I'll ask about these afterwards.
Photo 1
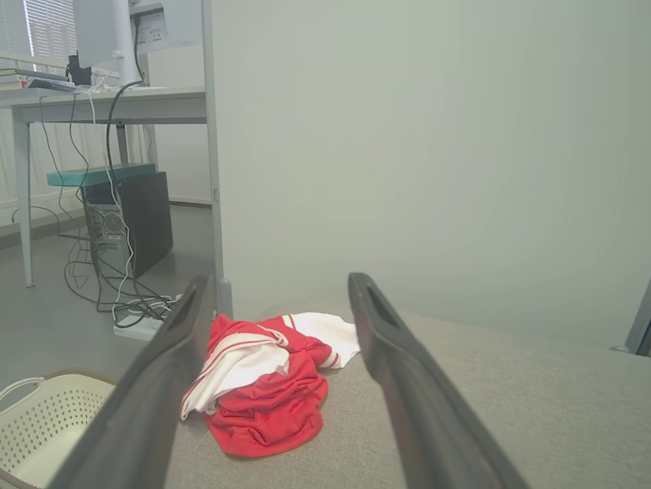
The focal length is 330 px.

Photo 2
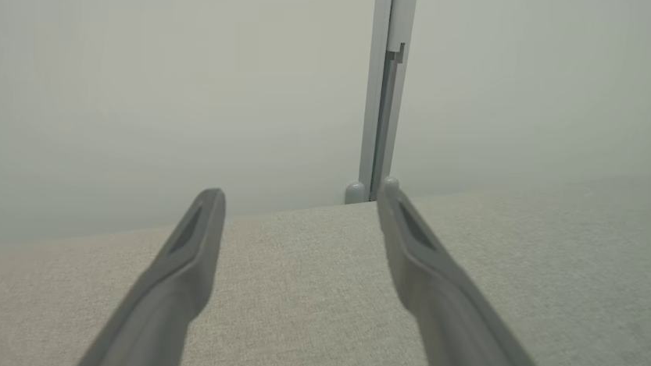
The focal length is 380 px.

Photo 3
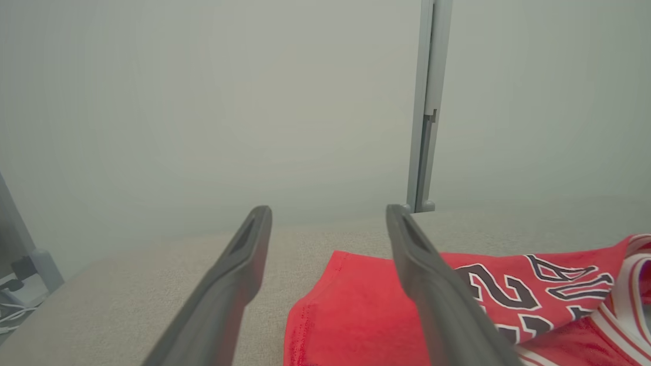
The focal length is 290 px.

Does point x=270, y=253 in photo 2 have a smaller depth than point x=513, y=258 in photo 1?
yep
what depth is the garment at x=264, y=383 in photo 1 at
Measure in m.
0.313 m
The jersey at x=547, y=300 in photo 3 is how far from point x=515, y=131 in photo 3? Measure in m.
0.684 m
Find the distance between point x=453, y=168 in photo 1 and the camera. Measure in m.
0.739 m
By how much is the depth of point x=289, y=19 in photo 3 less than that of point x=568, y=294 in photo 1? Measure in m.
0.126 m
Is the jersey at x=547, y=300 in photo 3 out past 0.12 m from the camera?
yep
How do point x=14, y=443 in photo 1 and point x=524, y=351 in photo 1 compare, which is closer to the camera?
point x=524, y=351 in photo 1
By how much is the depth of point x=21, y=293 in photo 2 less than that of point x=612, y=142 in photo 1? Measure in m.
0.363 m
